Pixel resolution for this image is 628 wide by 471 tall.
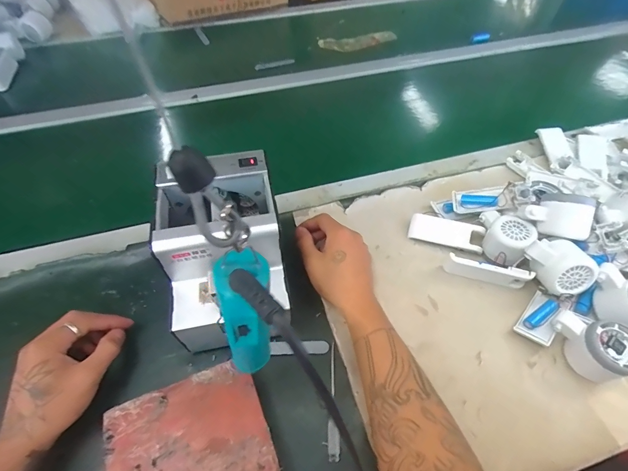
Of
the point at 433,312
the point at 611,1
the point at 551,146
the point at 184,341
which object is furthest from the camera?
the point at 611,1

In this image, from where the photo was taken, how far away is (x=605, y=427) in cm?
37.4

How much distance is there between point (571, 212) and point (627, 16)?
1.180 metres

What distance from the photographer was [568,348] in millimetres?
413

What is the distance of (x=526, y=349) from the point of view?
417 millimetres

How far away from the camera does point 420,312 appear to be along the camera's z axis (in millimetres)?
449

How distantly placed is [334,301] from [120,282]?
0.937ft

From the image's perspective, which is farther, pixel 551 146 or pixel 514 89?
pixel 514 89

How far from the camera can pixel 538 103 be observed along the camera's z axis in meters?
1.198

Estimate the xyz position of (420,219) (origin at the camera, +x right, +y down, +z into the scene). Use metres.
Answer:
(0.159, -0.024, 0.517)

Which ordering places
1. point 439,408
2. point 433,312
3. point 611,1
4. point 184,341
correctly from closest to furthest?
point 439,408
point 184,341
point 433,312
point 611,1

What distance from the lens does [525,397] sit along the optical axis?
0.384 m

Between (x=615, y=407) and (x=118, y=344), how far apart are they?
55.7cm

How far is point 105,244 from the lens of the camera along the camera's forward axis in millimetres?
514

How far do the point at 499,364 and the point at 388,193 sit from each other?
28.4 centimetres

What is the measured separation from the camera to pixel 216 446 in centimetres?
32.7

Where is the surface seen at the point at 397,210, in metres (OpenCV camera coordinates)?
(0.129, -0.038, 0.539)

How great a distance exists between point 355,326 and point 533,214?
27.4 centimetres

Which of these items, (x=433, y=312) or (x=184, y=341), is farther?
(x=433, y=312)

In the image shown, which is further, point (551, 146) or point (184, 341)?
point (551, 146)

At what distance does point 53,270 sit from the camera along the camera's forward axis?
45.8 centimetres

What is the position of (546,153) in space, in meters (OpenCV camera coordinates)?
(0.406, -0.144, 0.607)

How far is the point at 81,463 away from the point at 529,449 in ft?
1.484
